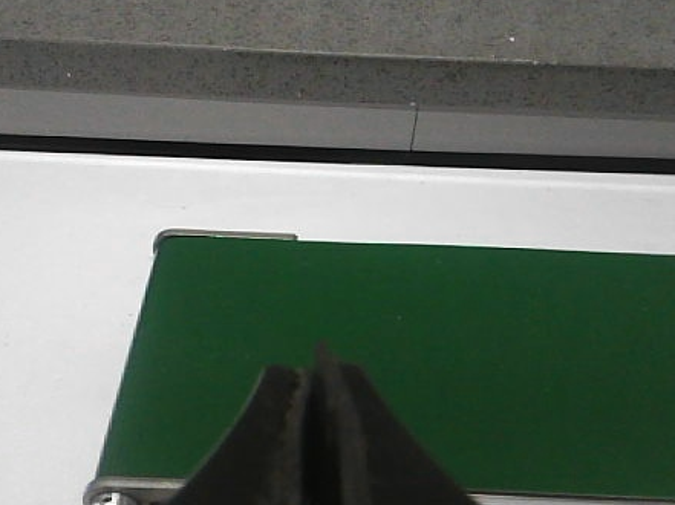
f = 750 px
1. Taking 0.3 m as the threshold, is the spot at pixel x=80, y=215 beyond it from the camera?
yes
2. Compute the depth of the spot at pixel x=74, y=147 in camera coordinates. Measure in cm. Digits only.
58.3
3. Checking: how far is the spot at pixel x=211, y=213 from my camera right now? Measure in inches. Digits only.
21.1
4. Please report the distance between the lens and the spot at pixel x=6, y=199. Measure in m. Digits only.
0.535
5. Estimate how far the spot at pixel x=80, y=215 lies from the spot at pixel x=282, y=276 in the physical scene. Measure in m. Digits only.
0.203
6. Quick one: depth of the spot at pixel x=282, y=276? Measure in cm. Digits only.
39.9
